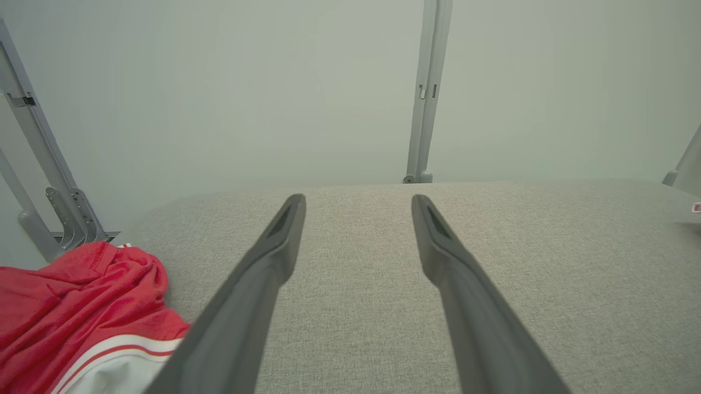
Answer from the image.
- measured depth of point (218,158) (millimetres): 740
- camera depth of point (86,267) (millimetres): 255
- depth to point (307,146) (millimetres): 749
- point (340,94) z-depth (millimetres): 694
